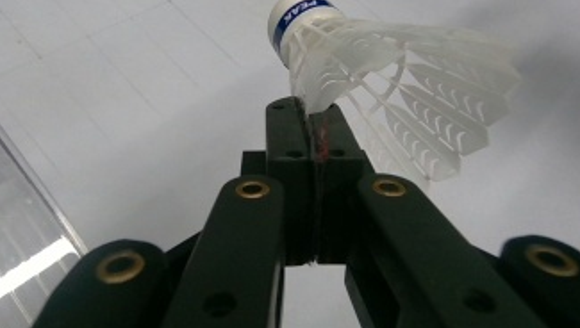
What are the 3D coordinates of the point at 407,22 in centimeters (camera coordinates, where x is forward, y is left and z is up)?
(30.5, -9.3, 11.2)

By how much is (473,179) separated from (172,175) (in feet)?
0.594

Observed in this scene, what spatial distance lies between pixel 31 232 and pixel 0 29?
132mm

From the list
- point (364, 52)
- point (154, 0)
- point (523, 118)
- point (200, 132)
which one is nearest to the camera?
point (364, 52)

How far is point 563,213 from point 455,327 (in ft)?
0.810

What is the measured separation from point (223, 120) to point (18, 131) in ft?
0.348

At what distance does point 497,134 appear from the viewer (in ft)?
0.875

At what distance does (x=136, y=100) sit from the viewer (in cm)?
21.8

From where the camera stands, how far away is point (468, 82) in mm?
111

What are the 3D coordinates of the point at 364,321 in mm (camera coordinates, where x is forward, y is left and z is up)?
(79, -15, -32)

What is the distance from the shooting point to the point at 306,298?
187 mm

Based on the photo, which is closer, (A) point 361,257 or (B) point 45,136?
(A) point 361,257

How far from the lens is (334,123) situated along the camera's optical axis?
10.3 cm

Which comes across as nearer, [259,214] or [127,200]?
[259,214]

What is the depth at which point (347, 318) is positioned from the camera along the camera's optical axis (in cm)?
18.7

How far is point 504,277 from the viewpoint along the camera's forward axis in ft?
0.207

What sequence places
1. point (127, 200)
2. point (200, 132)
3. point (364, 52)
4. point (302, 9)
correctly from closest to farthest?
point (364, 52) < point (302, 9) < point (127, 200) < point (200, 132)

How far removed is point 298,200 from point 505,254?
4.1 cm

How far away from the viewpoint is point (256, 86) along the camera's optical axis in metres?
0.242

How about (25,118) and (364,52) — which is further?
(25,118)

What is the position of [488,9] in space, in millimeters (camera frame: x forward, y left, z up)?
(334, -171, 134)

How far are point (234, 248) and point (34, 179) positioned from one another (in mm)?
168

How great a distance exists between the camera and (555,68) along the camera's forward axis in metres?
0.315
